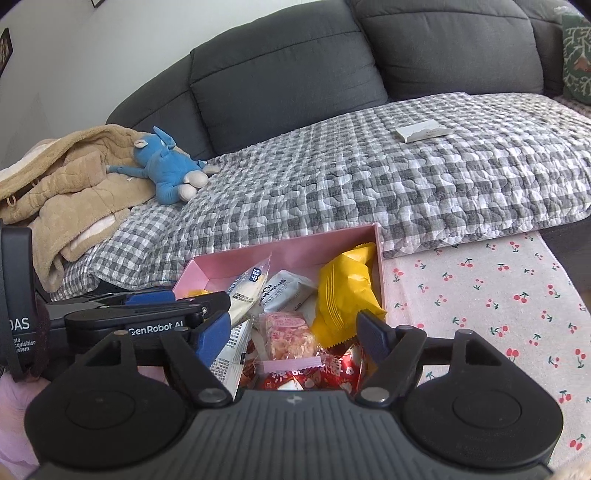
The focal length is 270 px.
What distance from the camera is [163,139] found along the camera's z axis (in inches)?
28.86

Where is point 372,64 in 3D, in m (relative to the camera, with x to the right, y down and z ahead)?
(0.230, -0.542, 0.641)

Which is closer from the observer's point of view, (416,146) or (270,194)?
(416,146)

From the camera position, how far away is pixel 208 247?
406 millimetres

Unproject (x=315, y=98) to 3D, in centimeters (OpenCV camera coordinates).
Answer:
(6.2, -42.2, 67.9)

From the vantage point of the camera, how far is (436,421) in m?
0.043

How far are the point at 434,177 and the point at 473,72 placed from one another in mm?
567

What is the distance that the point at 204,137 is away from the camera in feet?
2.695

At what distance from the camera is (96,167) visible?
27.31 inches

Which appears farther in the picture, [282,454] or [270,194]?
[270,194]

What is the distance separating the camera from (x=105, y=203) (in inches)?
25.80

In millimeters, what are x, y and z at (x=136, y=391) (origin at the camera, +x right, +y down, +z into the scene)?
(-38, 34, 52)

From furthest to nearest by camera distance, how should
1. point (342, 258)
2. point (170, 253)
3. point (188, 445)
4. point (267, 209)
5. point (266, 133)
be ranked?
point (266, 133) > point (170, 253) > point (267, 209) > point (342, 258) > point (188, 445)

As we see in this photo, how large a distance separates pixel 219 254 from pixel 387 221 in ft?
0.703

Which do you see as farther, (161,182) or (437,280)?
(161,182)

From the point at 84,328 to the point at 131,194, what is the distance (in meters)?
0.738

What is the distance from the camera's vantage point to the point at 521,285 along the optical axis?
0.671 feet

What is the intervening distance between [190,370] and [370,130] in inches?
20.92

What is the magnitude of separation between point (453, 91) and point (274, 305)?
730 mm

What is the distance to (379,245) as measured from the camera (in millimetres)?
255

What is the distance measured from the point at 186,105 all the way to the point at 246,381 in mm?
908

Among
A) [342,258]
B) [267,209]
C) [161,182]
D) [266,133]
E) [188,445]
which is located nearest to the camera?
[188,445]

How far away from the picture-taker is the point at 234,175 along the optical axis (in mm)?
600
